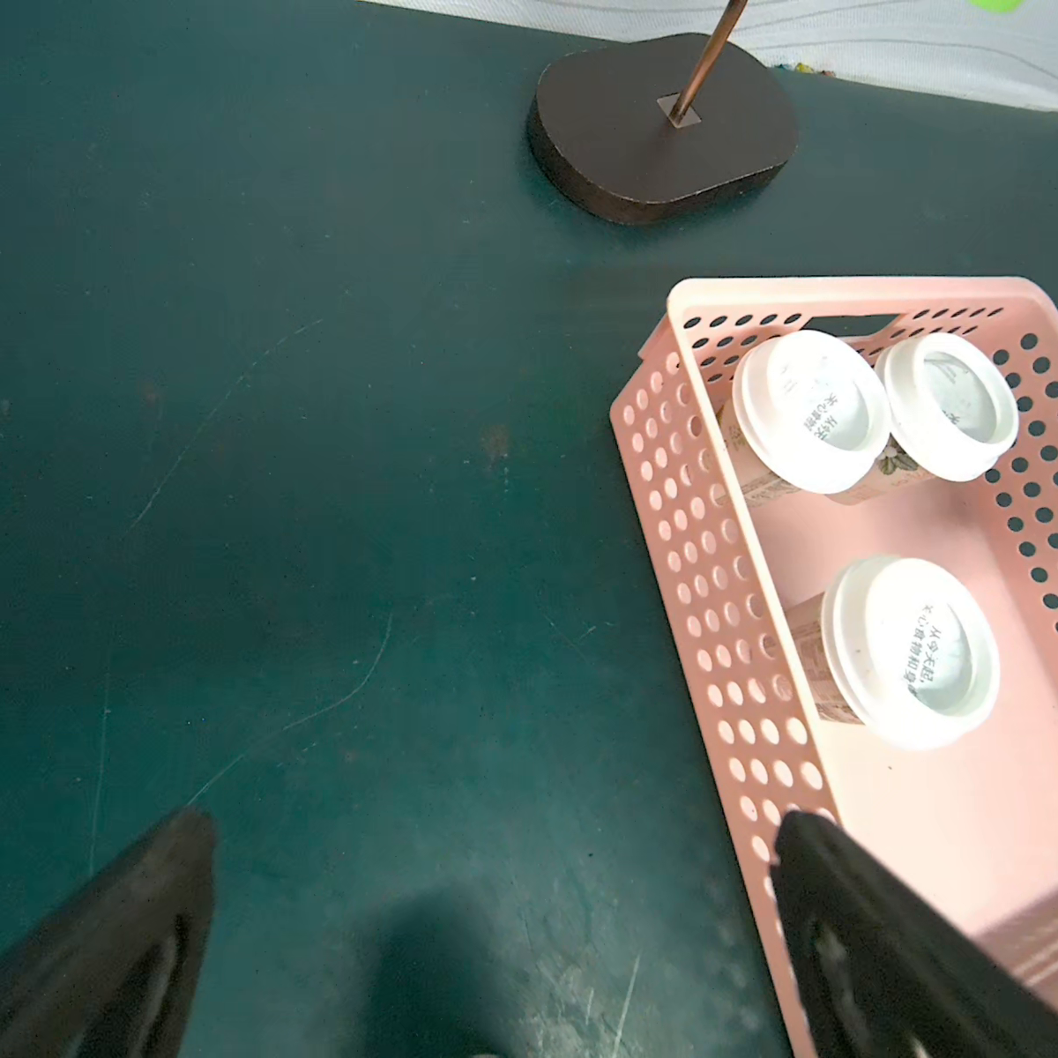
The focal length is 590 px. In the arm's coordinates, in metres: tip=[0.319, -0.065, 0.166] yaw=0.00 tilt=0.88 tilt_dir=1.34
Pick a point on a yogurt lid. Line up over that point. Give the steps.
Yogurt lid: pixel (808, 391)
Spot straight below the gripper: (391, 800)
Offset right in the picture ≈ 0.165 m
Offset up in the picture ≈ 0.157 m
Picture right, in the arm's axes = (cos(yaw), sin(yaw)) = (cos(0.00), sin(0.00)) = (1.000, 0.000)
Picture up, in the arm's axes = (-sin(yaw), cos(yaw)) = (0.000, 1.000)
Move = offset right × picture right + offset up × picture up = 0.165 × (1.000, 0.000) + 0.157 × (0.000, 1.000) = (0.165, 0.157) m
New position = tip + move = (0.319, -0.065) + (0.165, 0.157) = (0.484, 0.092) m
Distance to move = √(0.165² + 0.157²) = 0.228 m
Lined up before the move (within 0.02 m)? 0.228 ≥ 0.02, so no
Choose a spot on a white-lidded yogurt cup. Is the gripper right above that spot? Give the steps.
White-lidded yogurt cup: pixel (897, 644)
Spot straight below the gripper: (391, 800)
Offset right in the picture ≈ 0.186 m
Offset up in the picture ≈ 0.053 m
Picture right, in the arm's axes = (cos(yaw), sin(yaw)) = (cos(0.00), sin(0.00)) = (1.000, 0.000)
Picture up, in the arm's axes = (-sin(yaw), cos(yaw)) = (0.000, 1.000)
Move = offset right × picture right + offset up × picture up = 0.186 × (1.000, 0.000) + 0.053 × (0.000, 1.000) = (0.186, 0.053) m
New position = tip + move = (0.319, -0.065) + (0.186, 0.053) = (0.505, -0.012) m
Distance to move = √(0.186² + 0.053²) = 0.193 m
Lined up (within 0.02 m)? 0.193 ≥ 0.02, so no
